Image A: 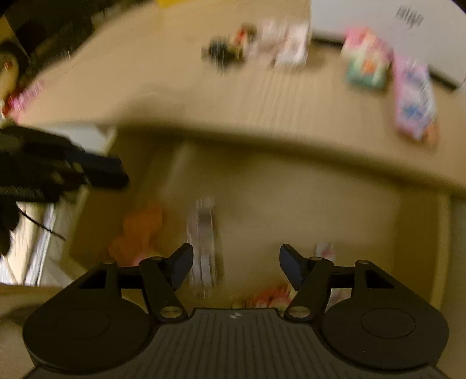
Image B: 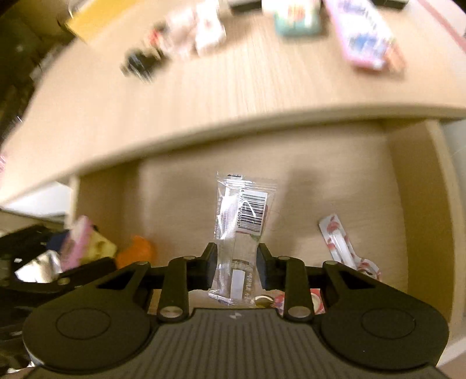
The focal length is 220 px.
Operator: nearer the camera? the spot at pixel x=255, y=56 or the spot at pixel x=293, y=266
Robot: the spot at pixel x=293, y=266
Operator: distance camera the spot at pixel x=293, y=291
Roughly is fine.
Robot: 3 in
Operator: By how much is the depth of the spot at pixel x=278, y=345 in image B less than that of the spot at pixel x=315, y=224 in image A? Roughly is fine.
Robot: 7 in
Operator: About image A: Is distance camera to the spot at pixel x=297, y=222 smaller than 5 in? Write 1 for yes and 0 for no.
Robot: 0
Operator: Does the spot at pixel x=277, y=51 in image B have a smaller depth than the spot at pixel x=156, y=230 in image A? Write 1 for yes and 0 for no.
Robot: 1
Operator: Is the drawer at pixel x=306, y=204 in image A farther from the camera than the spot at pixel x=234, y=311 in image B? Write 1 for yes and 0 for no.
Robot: 1
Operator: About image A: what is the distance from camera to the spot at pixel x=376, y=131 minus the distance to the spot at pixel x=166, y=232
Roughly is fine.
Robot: -3 in
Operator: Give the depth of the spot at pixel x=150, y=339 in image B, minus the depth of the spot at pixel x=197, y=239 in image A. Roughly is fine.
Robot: -7 in
